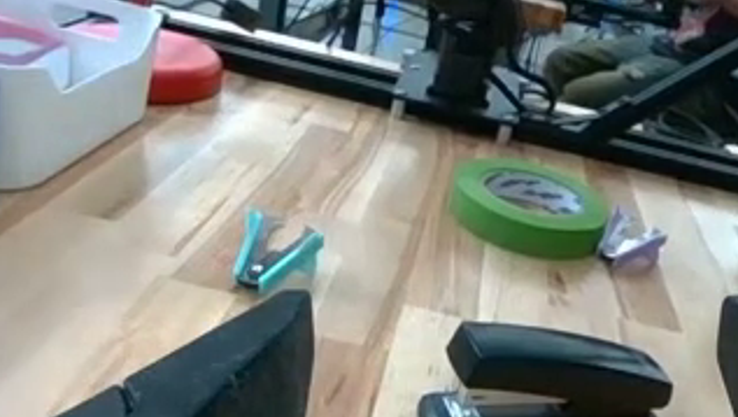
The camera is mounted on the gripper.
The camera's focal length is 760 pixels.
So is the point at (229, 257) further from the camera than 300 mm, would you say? yes
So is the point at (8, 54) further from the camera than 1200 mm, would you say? no
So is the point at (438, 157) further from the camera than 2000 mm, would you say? no
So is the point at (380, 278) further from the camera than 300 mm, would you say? yes
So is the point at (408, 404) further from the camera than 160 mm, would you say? yes
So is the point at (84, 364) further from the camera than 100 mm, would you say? yes
